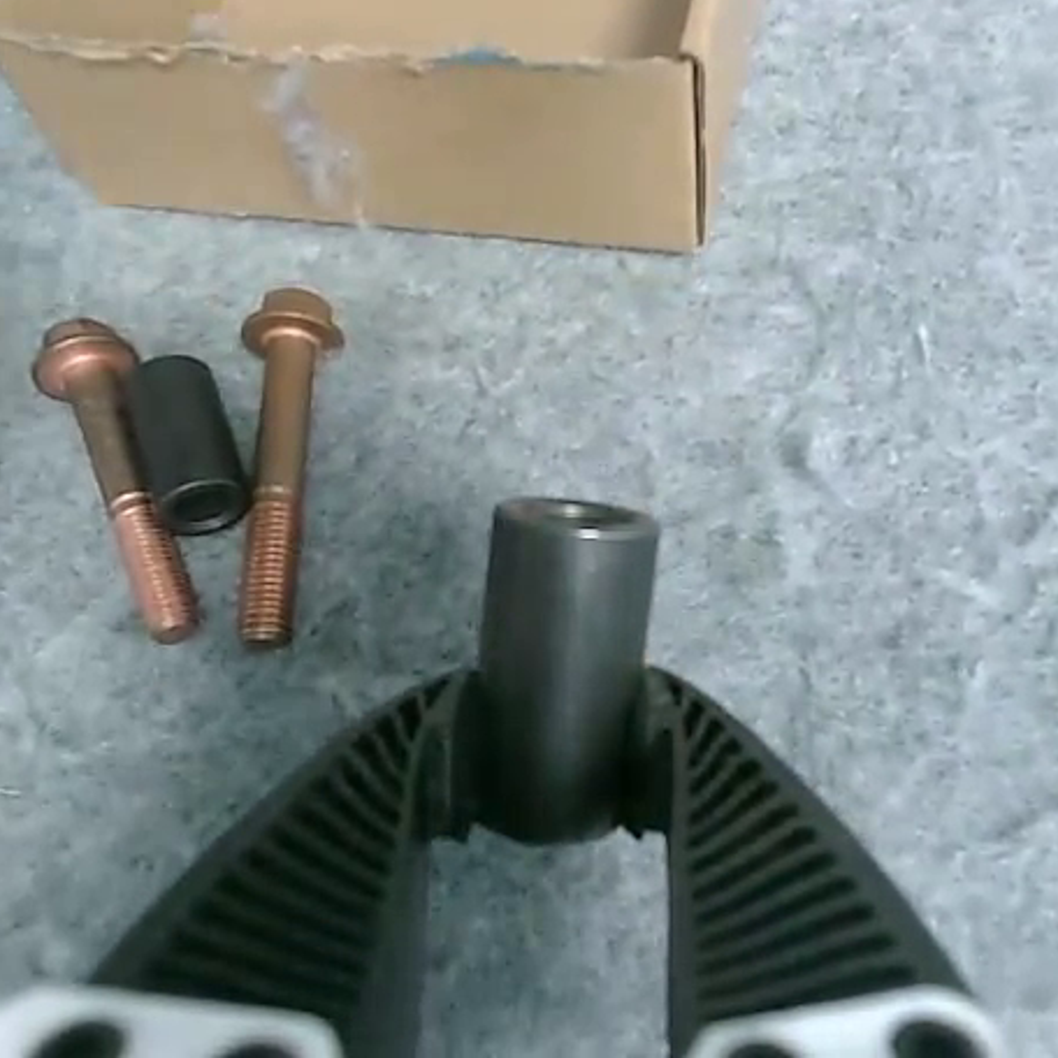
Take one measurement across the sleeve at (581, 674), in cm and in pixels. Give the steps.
Physical span ~ 1.9 cm
Endpoints: (478, 663), (639, 681)
Apparent span = sqrt((639 - 478)**2 + (681 - 663)**2) = 162 px
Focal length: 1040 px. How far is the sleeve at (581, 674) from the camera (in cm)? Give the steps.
Depth = focal length * physical span / apparent span = 1040 * 1.9 / 162 = 12.2 cm
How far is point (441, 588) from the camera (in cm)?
19.9
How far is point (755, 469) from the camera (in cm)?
20.4
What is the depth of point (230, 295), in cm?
24.0
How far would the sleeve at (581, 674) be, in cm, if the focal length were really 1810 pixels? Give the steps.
Depth = focal length * physical span / apparent span = 1810 * 1.9 / 162 = 21.2 cm
